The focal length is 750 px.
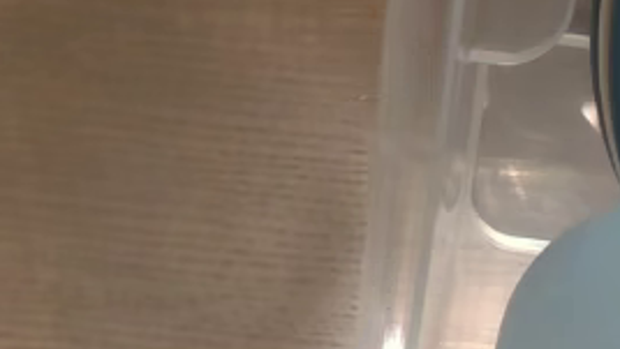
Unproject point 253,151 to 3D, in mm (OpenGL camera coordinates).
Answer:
(-17, 7, -248)

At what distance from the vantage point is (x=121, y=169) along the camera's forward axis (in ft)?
0.849

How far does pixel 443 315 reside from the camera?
0.253 m

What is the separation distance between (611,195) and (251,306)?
128mm

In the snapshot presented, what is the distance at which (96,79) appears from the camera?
0.250 metres

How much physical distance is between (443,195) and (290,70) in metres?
0.061

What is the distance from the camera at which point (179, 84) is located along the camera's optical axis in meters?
0.245

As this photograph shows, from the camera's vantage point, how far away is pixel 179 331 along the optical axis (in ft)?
0.905

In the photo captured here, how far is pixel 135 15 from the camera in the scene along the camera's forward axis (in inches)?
9.47

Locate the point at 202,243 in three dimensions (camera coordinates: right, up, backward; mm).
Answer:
(-35, -24, -262)

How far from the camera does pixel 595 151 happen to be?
220 millimetres

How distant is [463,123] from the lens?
0.747ft

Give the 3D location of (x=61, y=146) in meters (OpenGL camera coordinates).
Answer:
(-0.078, 0.008, -0.260)

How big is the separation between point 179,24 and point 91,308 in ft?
0.354

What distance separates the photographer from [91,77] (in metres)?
0.250

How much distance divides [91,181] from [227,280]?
0.055 meters
